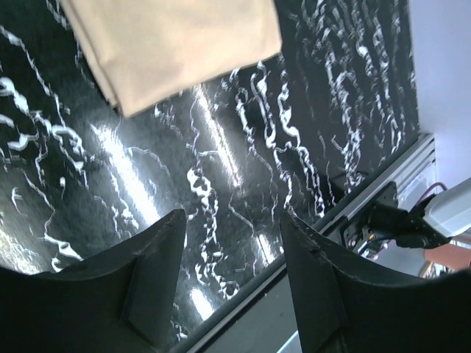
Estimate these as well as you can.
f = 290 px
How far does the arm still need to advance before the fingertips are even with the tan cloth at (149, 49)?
Around 0.203 meters.
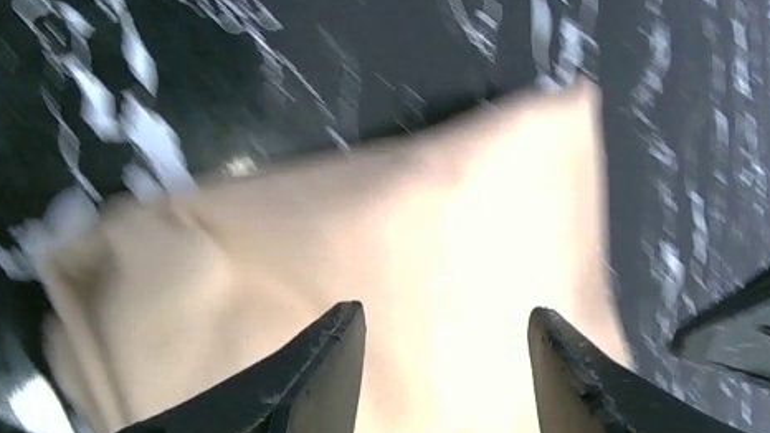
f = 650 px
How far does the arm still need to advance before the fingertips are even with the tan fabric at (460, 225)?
Around 0.067 meters.
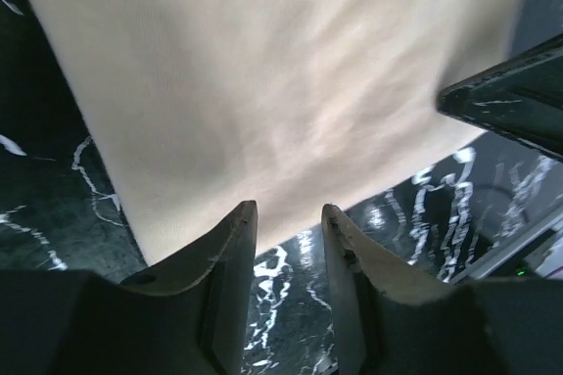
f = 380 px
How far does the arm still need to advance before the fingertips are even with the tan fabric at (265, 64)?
Around 0.048 meters.
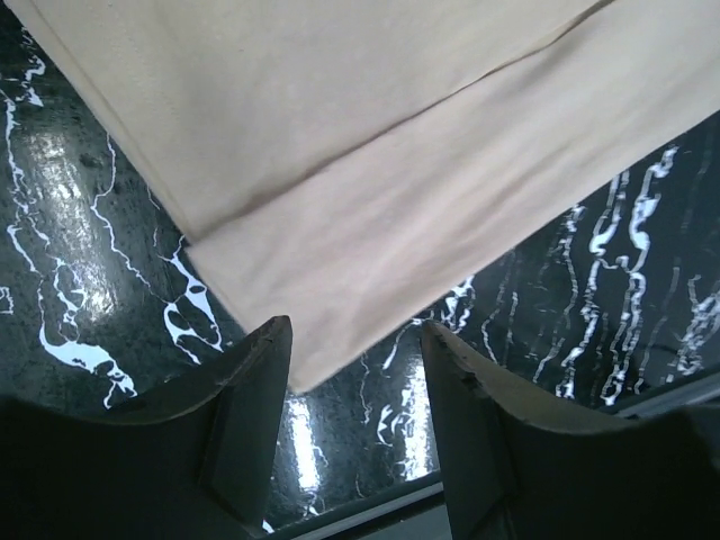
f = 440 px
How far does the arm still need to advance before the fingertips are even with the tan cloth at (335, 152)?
Around 0.112 meters.
